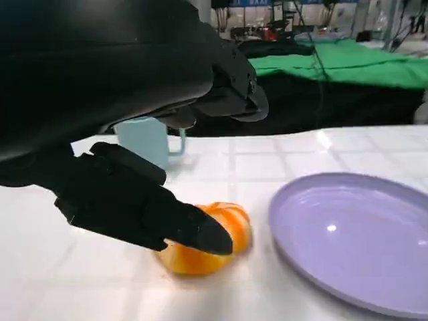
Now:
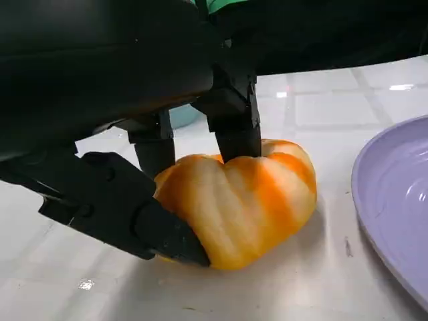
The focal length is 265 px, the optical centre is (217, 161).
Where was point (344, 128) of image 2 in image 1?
[267, 181]
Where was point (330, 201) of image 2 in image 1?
[258, 227]
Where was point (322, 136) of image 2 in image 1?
[253, 185]
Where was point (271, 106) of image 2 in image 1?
[219, 162]
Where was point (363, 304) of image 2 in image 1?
[274, 277]
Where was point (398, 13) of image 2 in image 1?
[302, 97]
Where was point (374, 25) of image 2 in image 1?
[287, 103]
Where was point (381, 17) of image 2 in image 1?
[292, 98]
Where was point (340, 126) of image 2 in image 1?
[264, 179]
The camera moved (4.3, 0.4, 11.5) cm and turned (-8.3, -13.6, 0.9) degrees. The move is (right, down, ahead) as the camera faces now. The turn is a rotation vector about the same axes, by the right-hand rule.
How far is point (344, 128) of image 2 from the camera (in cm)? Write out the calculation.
Same point in image 1: (267, 181)
Lens distortion: small
Corrected for the turn = (267, 181) rotated by (8.3, 13.6, -0.9) degrees = (337, 141)
Shift in y = 141 - 128 = 13 px
Pixels from centre = 141 - 161 = -20 px
Depth = (focal length * move down - pixels from centre * move ahead) / shift = (265 * 0.4 - (-20) * 11.5) / 13 = (106 - (-230)) / 13 = 336 / 13 = 25.8 cm
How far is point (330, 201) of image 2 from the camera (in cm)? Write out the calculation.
Same point in image 1: (258, 227)
Lens distortion: small
Corrected for the turn = (258, 227) rotated by (8.3, 13.6, -0.9) degrees = (325, 189)
Shift in y = 189 - 201 = -12 px
Pixels from centre = 189 - 161 = 28 px
Depth = (focal length * move down - pixels from centre * move ahead) / shift = (265 * 0.4 - 28 * 11.5) / (-12) = (106 - 322) / (-12) = -216 / (-12) = 18.0 cm
